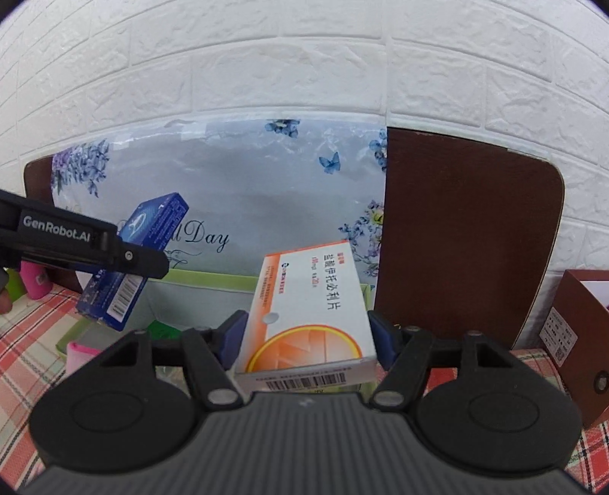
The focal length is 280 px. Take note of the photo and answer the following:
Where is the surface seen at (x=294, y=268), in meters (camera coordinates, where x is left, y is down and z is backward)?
(0.006, 0.013, -0.167)

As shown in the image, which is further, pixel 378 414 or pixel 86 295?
pixel 86 295

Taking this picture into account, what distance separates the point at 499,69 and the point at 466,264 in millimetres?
209

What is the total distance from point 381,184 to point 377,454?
0.756 ft

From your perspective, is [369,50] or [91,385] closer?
[91,385]

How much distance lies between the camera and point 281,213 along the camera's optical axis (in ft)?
0.883

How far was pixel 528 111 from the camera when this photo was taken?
0.657ft

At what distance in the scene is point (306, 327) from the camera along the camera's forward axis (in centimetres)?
12.6

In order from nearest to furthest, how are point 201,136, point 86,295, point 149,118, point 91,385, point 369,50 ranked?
point 91,385 → point 86,295 → point 369,50 → point 201,136 → point 149,118

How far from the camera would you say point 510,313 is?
0.268 m

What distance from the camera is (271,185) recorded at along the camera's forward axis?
26.0cm

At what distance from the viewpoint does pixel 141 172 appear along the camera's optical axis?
27.6 cm

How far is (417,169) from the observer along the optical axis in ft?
0.761

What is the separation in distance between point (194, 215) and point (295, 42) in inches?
8.12

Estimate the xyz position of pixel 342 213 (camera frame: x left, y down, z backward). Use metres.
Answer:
(-0.035, -0.030, -0.259)

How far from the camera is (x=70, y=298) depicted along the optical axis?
1.227 ft

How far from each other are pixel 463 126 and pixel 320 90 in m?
0.144

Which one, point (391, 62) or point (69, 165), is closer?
point (391, 62)

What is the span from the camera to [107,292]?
6.36 inches

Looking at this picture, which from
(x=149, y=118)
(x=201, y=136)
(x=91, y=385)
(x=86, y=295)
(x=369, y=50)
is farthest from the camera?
(x=149, y=118)

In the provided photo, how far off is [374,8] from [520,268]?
1.015ft

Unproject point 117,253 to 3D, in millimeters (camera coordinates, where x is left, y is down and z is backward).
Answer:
(93, 4, -119)

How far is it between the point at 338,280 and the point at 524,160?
0.229 metres
